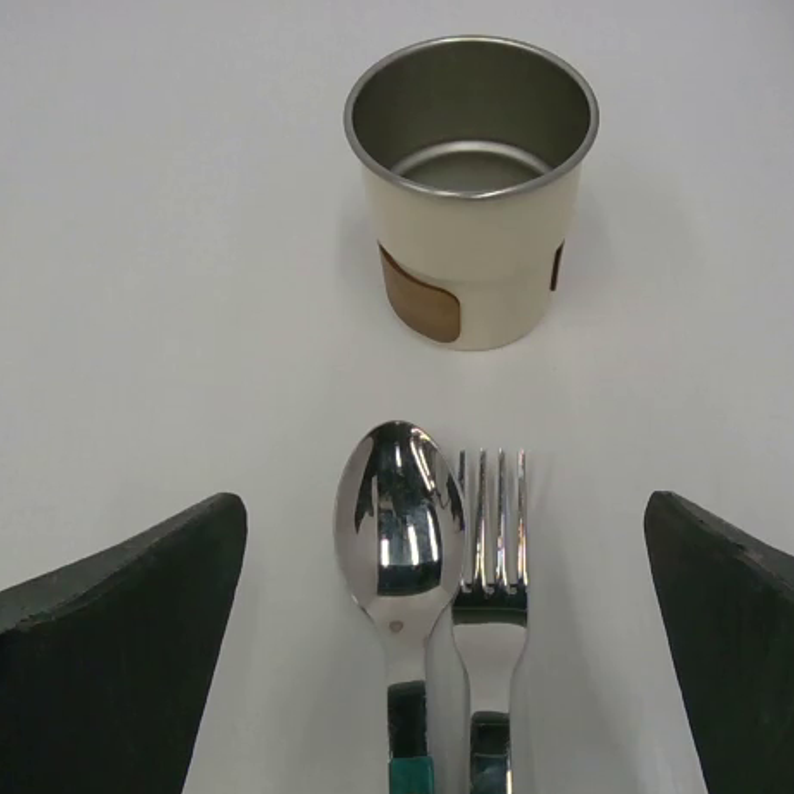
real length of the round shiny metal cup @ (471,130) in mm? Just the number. 104
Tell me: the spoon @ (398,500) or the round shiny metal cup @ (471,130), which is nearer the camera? spoon
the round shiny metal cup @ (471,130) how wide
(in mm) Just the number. 68
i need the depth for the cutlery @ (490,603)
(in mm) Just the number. 212
